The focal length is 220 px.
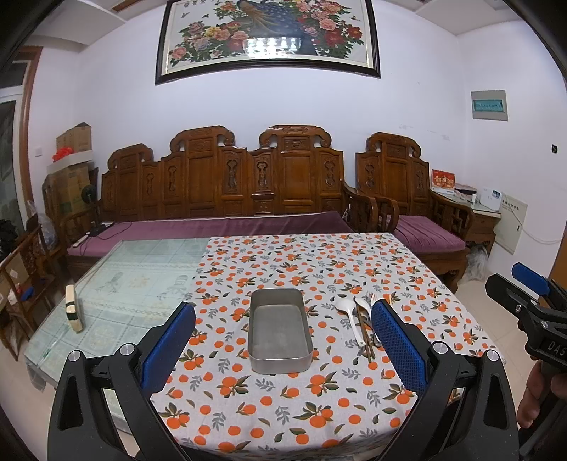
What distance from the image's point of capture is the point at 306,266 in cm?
72.5

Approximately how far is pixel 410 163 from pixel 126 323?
78.60 inches

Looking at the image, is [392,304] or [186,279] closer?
[392,304]

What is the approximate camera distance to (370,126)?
143.2 centimetres

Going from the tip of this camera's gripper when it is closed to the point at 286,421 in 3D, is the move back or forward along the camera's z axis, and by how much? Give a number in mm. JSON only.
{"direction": "forward", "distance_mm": 142}

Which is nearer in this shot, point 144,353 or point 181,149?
point 144,353

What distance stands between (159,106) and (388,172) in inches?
75.67

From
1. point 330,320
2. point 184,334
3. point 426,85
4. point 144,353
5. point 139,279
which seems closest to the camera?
point 144,353

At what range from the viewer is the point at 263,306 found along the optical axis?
0.540 m

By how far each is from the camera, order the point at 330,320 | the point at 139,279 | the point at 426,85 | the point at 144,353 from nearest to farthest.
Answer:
1. the point at 144,353
2. the point at 330,320
3. the point at 139,279
4. the point at 426,85

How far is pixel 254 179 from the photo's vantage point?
1.511 meters

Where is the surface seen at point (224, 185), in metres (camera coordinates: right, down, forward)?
(-0.423, -0.407, 1.509)

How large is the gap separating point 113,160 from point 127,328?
1744 mm

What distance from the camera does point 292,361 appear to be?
13.74 inches

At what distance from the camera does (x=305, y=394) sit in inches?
12.67

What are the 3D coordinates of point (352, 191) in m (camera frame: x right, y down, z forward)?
(0.436, -0.313, 1.293)

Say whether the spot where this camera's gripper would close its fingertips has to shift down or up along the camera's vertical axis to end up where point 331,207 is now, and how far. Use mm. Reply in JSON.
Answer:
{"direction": "up", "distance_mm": 281}

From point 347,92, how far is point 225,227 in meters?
1.352

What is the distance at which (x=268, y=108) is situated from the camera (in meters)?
1.382

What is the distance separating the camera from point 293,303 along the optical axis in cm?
54.3

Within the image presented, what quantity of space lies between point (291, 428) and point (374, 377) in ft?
0.620

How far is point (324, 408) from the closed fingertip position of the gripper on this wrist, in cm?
31.0

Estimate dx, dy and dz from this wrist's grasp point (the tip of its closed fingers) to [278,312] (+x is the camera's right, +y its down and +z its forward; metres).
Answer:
(-0.011, 0.143, 0.391)

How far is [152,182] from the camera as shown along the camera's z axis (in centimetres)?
148.1

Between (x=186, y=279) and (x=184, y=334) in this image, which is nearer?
(x=184, y=334)

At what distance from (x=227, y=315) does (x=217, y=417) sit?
0.889 ft

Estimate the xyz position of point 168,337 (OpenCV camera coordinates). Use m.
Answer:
(-0.052, 0.043, 0.082)
